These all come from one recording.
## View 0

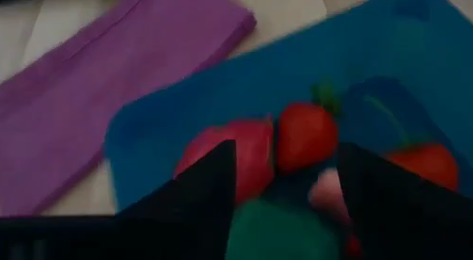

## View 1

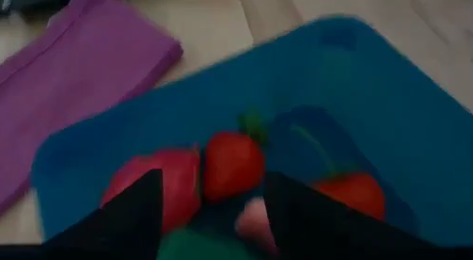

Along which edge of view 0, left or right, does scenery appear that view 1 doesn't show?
left
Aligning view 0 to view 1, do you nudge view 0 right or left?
left
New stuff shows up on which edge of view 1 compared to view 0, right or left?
right
